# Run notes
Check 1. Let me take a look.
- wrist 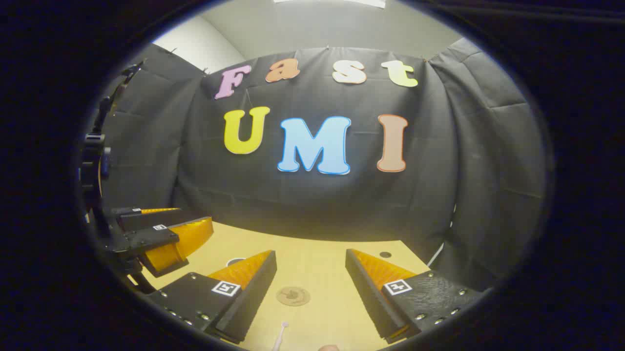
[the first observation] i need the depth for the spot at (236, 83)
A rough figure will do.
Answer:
75 centimetres.
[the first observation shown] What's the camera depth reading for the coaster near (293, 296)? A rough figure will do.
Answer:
29 centimetres.
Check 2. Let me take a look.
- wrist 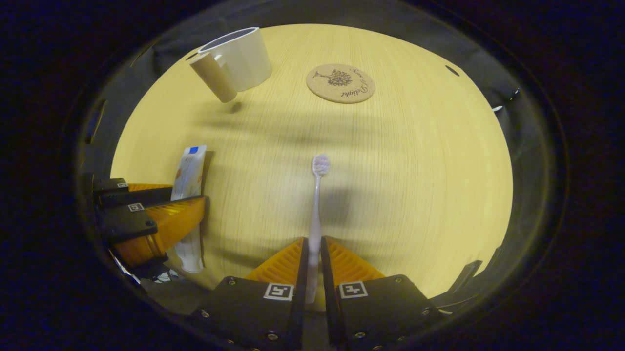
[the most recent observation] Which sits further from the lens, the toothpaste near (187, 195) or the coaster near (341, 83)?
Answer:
The coaster.
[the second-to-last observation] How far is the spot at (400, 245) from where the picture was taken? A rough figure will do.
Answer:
56 centimetres.
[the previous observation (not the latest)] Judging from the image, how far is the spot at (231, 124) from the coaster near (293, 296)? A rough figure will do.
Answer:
93 centimetres.
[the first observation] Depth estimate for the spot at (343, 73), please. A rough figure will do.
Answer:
64 centimetres.
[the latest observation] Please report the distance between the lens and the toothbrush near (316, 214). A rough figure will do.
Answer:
13 centimetres.
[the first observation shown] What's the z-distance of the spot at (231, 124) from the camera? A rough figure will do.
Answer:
76 centimetres.
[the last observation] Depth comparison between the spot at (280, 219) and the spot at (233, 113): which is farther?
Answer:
The spot at (233, 113).
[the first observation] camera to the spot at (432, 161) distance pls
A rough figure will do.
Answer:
57 centimetres.
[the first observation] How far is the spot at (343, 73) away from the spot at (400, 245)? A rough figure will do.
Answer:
100 centimetres.
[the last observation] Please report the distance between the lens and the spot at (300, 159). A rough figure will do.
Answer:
14 centimetres.
